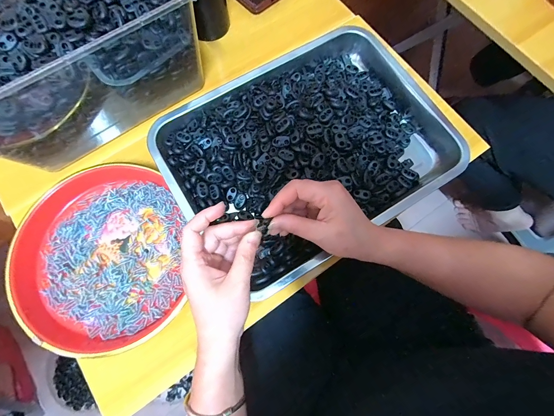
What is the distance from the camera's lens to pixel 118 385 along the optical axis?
32.3 centimetres

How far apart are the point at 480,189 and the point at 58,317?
0.917m

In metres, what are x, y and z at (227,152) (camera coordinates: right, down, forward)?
(-0.065, -0.073, 0.355)

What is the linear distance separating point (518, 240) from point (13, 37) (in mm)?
1235

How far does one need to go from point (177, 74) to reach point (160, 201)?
175 mm

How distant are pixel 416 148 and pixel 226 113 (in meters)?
0.279

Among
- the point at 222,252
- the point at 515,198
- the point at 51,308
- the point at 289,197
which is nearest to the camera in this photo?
the point at 289,197

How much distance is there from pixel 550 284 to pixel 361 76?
34.4 centimetres

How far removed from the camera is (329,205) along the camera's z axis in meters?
0.253

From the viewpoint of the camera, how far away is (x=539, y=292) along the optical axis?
0.274 metres

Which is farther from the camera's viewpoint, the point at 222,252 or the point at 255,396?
the point at 255,396

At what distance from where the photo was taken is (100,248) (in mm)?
346

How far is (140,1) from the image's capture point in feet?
1.092

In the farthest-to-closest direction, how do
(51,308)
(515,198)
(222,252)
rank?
(515,198) > (51,308) > (222,252)

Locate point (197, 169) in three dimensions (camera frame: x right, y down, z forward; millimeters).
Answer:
(-103, -49, 350)

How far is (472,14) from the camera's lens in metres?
0.491

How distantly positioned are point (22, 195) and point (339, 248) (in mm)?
442

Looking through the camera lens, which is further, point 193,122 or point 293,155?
point 193,122

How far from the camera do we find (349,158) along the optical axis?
1.115 ft

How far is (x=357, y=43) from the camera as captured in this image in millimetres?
415

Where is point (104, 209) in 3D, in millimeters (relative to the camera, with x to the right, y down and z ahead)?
(-225, 2, 356)

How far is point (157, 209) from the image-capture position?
0.357m

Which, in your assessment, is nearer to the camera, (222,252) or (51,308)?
(222,252)
